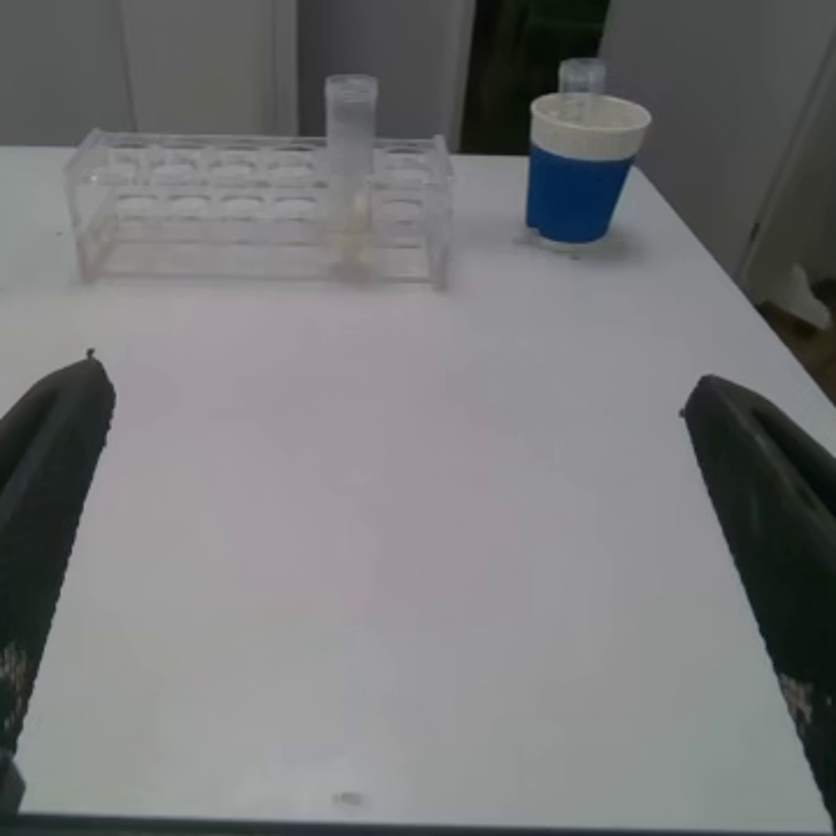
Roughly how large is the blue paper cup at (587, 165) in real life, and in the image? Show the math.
True size ~ 9.7 cm
Endpoints: (583, 241), (591, 98)
Size in pixels = sqrt((591 - 583)**2 + (241 - 98)**2) = 143 px
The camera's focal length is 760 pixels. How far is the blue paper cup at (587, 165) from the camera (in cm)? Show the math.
Depth = focal length * true size / size in pixels = 760 * 9.7 / 143 = 51.6 cm
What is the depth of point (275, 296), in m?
0.48
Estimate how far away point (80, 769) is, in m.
0.25
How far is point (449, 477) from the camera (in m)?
0.36
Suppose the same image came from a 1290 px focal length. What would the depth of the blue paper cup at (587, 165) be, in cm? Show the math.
Depth = focal length * true size / size in pixels = 1290 * 9.7 / 143 = 87.5 cm
